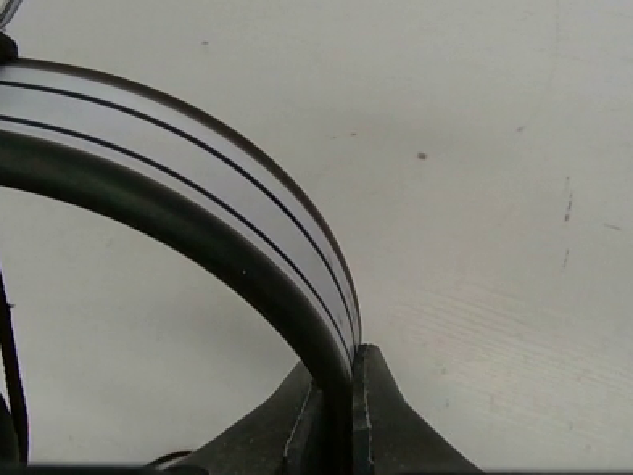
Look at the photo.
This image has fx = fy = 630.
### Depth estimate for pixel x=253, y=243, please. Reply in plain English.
Relative to the camera, pixel x=253, y=243 sits at a depth of 0.104 m.

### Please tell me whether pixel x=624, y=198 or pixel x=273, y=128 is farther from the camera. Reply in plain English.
Of pixel x=624, y=198 and pixel x=273, y=128, the more distant from the viewpoint is pixel x=273, y=128.

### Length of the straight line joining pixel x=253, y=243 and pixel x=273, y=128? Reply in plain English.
In the real scene, pixel x=253, y=243 and pixel x=273, y=128 are separated by 0.411 m, point to point.

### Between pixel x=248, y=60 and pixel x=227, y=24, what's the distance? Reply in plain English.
The straight-line distance between pixel x=248, y=60 and pixel x=227, y=24 is 0.039 m.

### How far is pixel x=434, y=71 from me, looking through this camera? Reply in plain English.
The camera sees pixel x=434, y=71 at a depth of 0.484 m.

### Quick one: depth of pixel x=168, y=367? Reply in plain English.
The distance from the camera to pixel x=168, y=367 is 0.474 m.

